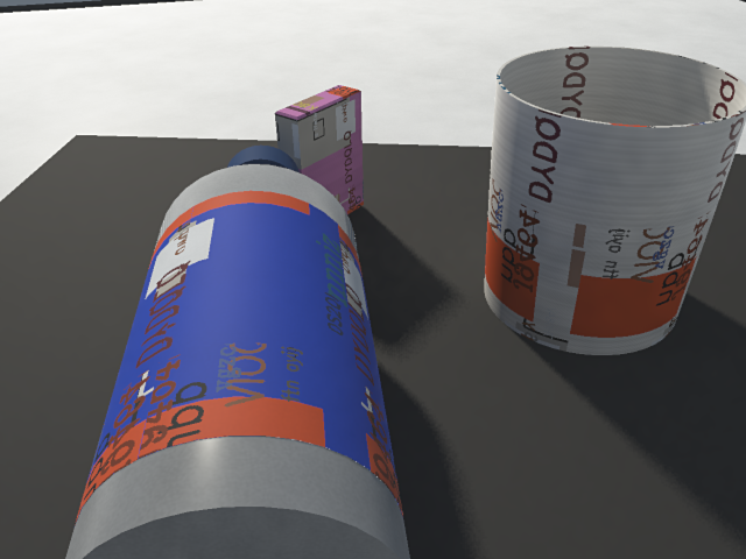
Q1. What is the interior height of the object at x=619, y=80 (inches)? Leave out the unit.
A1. 3.1

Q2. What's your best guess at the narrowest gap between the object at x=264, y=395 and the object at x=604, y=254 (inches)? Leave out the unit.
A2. 1.9

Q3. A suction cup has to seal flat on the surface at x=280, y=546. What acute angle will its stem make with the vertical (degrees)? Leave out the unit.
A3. 90

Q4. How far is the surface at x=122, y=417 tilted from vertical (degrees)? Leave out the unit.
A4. 47

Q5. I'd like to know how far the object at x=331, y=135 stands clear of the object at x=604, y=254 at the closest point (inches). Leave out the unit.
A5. 2.9

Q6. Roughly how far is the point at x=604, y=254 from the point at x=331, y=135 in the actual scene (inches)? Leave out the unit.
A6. 5.1

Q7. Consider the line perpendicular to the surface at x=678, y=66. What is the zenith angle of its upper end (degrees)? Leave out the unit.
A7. 89

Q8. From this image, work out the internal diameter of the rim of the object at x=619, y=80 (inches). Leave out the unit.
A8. 3.0

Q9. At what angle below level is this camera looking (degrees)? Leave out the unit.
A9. 34

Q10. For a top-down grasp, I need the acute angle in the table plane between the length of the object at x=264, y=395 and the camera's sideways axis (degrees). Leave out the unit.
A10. 84

